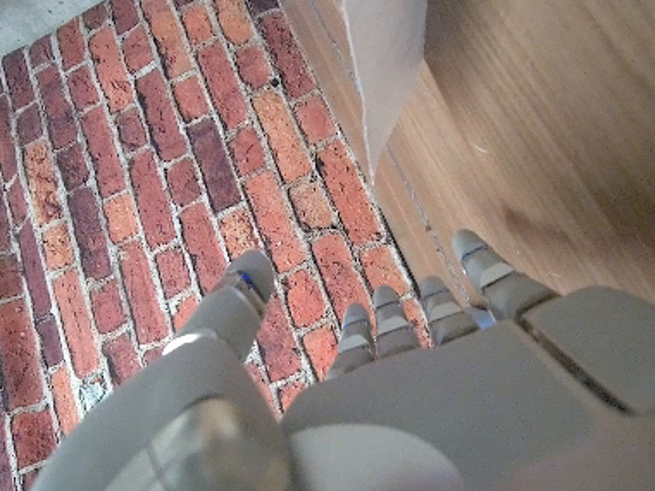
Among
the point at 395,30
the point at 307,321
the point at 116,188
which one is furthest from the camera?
the point at 116,188

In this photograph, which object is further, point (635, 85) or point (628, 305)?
point (635, 85)

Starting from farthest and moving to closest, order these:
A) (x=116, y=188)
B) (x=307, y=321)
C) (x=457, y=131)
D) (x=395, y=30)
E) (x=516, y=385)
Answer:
1. (x=116, y=188)
2. (x=307, y=321)
3. (x=457, y=131)
4. (x=395, y=30)
5. (x=516, y=385)

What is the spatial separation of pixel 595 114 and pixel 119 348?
750 mm

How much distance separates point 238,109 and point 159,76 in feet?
0.621

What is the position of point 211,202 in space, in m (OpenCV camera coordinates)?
(-0.211, -0.071, 0.708)

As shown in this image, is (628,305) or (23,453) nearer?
(628,305)

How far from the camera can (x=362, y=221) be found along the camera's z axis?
0.657 m

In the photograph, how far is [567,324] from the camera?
68mm

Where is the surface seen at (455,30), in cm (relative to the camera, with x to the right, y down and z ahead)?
(5.8, -8.9, 17.3)

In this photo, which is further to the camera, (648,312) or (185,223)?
(185,223)

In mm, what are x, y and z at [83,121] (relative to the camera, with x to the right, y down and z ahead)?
(-493, -230, 800)

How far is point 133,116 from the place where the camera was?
2.555ft

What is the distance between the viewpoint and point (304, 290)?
25.36 inches

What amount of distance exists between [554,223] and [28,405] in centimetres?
87.1

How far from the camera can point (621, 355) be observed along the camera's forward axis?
0.059 metres

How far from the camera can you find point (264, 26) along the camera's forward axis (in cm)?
77.7

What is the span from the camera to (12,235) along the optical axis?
782 millimetres

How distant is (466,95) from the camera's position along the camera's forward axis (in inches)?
7.42

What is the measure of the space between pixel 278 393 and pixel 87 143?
1.947 feet

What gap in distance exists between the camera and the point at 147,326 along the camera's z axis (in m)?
0.680

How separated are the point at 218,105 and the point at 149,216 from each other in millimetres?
232

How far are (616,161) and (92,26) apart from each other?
1030 millimetres
